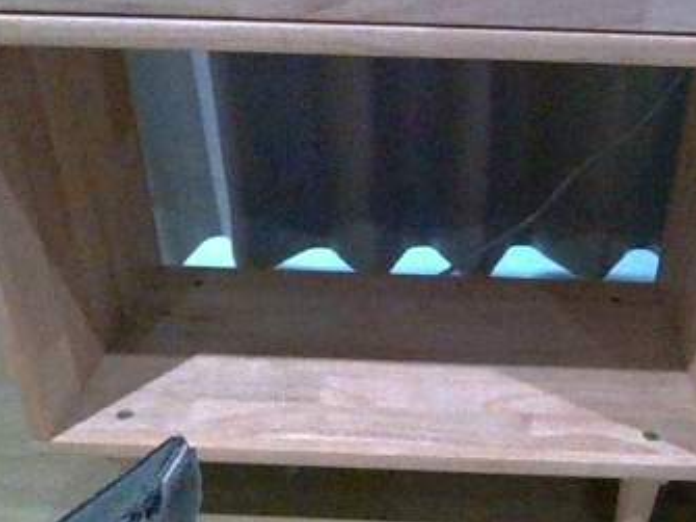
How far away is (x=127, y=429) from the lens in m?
0.732

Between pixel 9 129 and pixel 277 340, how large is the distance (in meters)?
0.323

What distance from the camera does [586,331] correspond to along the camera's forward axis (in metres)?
0.821

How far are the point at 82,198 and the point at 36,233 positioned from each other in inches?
3.12

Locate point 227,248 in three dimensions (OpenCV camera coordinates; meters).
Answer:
(-0.136, -0.013, 0.981)

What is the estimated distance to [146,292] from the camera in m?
0.922

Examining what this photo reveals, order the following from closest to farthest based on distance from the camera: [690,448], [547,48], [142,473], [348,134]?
[142,473]
[547,48]
[690,448]
[348,134]

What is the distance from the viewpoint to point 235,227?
3.155 ft

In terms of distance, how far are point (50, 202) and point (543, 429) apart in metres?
0.451

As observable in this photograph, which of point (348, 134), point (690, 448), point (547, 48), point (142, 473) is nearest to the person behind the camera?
point (142, 473)

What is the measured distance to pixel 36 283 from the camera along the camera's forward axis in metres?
0.695

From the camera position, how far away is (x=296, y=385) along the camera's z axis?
0.778 meters

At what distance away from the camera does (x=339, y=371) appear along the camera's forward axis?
0.793 metres

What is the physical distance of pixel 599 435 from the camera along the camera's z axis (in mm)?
692

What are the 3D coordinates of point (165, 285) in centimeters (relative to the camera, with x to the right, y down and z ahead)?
(-19.6, 2.8, 93.5)

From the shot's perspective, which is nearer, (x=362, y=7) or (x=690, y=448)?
(x=362, y=7)

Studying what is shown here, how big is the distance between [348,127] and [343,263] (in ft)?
0.515

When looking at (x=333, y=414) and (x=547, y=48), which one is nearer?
(x=547, y=48)

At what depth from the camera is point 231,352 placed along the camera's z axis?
82.6 cm

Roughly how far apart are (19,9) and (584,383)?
21.25 inches

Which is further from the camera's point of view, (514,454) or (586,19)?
(514,454)

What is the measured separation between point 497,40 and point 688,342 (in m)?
0.401

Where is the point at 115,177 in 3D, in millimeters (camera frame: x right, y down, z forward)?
(-218, -78, 826)
